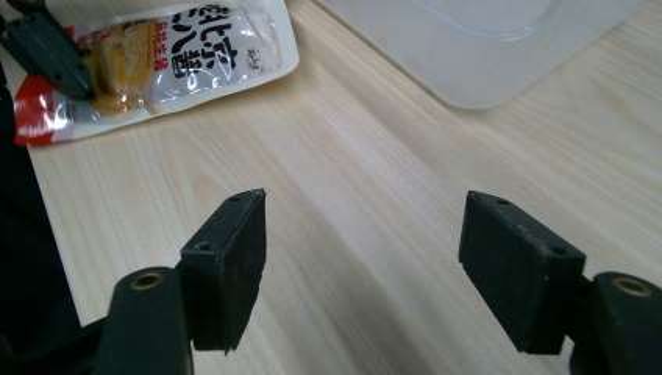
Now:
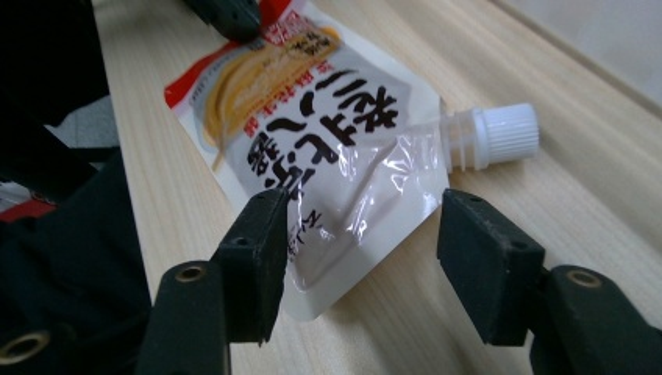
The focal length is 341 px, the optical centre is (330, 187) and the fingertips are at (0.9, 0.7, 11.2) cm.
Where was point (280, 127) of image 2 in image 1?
[182, 44]
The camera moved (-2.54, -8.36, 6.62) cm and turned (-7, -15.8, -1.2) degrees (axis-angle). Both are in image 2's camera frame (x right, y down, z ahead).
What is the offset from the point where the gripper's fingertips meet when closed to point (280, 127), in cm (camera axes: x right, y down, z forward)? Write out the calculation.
In image 1: (182, 44)
Lens distortion: small
Corrected for the turn = (182, 44) rotated by (7, 15.8, 1.2) degrees = (282, 3)
Disparity in y = 3 − 127 = -124 px
Pixels from centre = 3 − 187 = -184 px
Depth = (focal length × move down − pixels from centre × move ahead) / disparity = (341 × (-8.36) − (-184) × 6.62) / (-124) = (-2850.76 − (-1218.08)) / (-124) = -1632.68 / (-124) = 13.2 cm
Right of the camera = (x − centre x) × depth / focal length = (280 − 330) × 13.2 / 341 = -1.9 cm
Down from the camera = (y − centre y) × depth / focal length = (127 − 187) × 13.2 / 341 = -2.3 cm
Offset = (right, down, depth) − fingertips = (-1.9, -2.3, 13.2) − (0.9, 0.7, 11.2) = (-2.8, -3.0, 2.0) cm
Would closing now pinch that exact spot? no
